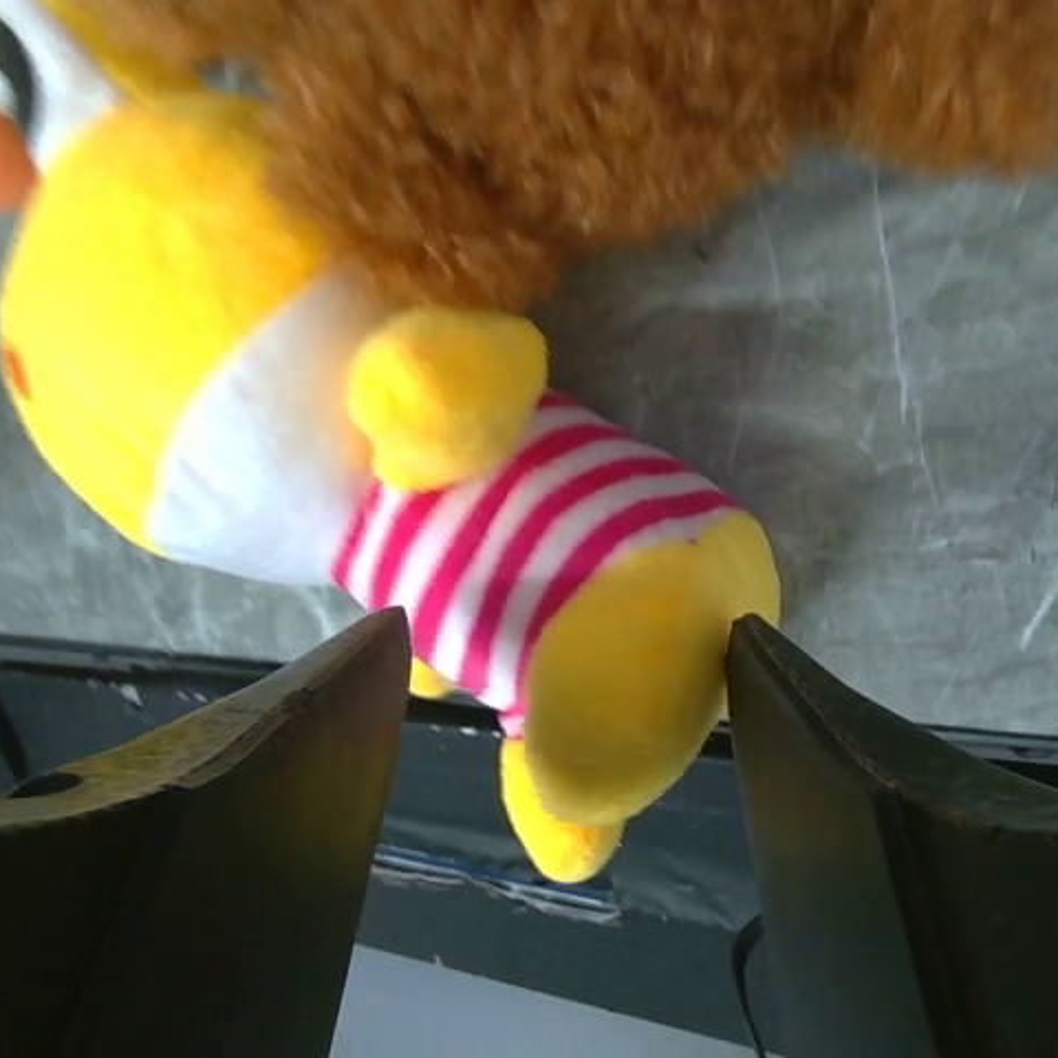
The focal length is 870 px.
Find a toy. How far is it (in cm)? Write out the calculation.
Position in the image: (265, 419)
Edges: (36, 193), (704, 736)
Size in the image = sqrt((704 - 36)^2 + (736 - 193)^2) = 861 px
Physical size: about 15.5 cm
Depth = focal length * physical size / size in the image = 870 * 15.5 / 861 = 15.7 cm
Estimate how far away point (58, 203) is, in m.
0.152
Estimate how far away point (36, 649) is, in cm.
39.0
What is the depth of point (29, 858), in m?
0.051
